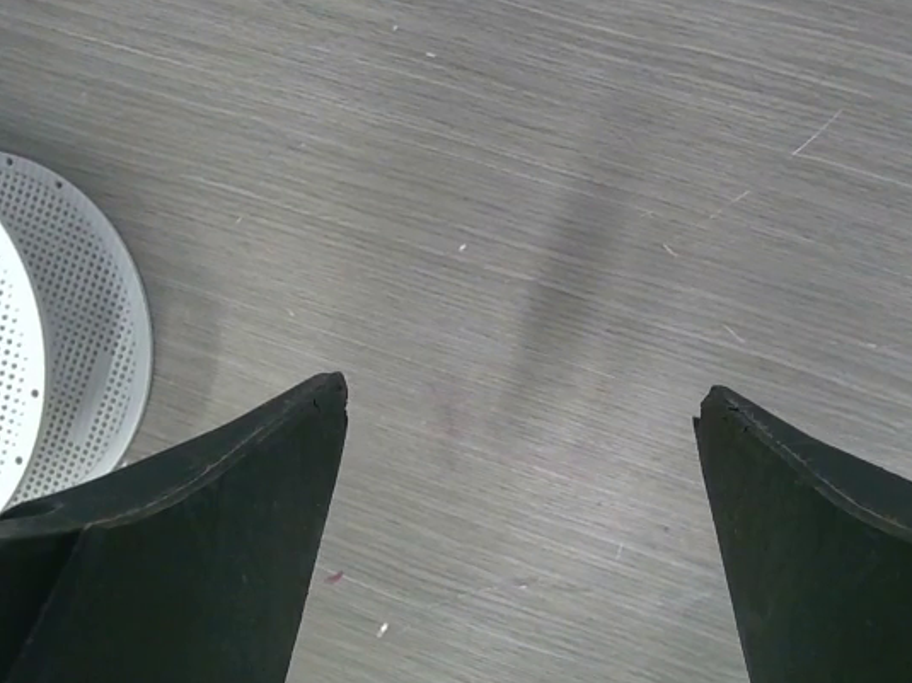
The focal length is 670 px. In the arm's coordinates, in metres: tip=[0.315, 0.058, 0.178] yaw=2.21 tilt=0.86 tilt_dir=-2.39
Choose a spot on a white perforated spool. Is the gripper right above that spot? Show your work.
White perforated spool: pixel (82, 273)
Where the gripper would land: (570, 348)
Offset right in the image ~ -0.246 m
Offset up in the image ~ 0.033 m
Image right, in the arm's axes = (cos(yaw), sin(yaw)) = (cos(2.21), sin(2.21)) = (-0.597, 0.803)
Image up, in the arm's axes = (-sin(yaw), cos(yaw)) = (-0.803, -0.597)
Move = offset right * image right + offset up * image up = -0.246 * (-0.597, 0.803) + 0.033 * (-0.803, -0.597) = (0.120, -0.217) m
New position = tip + move = (0.315, 0.058) + (0.120, -0.217) = (0.435, -0.159) m
Distance to move = sqrt(0.120**2 + (-0.217)**2) = 0.248 m
Lined up (within 0.02 m)? 0.248 >= 0.02, so no
